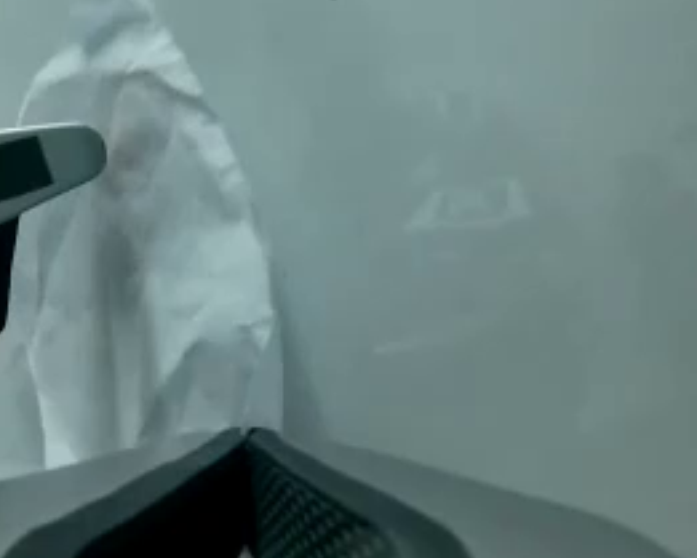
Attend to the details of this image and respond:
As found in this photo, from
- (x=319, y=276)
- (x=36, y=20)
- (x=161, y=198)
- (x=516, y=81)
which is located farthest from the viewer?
(x=36, y=20)

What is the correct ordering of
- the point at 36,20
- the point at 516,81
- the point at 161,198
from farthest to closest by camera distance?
the point at 36,20 > the point at 161,198 > the point at 516,81

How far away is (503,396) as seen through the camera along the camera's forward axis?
0.409 feet

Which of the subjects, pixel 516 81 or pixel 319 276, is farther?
pixel 319 276

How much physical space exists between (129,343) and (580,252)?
174 mm

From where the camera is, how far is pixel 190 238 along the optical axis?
0.152 m

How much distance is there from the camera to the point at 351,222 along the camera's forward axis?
0.439 ft

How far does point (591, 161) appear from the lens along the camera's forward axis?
4.33 inches

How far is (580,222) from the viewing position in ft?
0.370

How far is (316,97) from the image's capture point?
133mm

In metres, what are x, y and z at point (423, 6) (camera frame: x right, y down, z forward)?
(0.029, -0.089, 0.118)

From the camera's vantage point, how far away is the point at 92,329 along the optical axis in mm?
172

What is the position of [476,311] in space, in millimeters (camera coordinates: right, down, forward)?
(39, 10, 125)

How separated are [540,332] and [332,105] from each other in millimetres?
98

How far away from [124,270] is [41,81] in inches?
5.87

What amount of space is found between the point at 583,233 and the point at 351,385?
8.7cm

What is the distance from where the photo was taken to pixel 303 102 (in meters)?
0.135

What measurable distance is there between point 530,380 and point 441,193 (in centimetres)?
6.2

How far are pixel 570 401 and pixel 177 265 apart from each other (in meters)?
0.145

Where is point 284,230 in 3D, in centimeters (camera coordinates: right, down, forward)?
(-2.2, -1.7, 14.1)

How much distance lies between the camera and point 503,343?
12.3 cm

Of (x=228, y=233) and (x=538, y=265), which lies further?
(x=228, y=233)

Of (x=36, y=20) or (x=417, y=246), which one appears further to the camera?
(x=36, y=20)
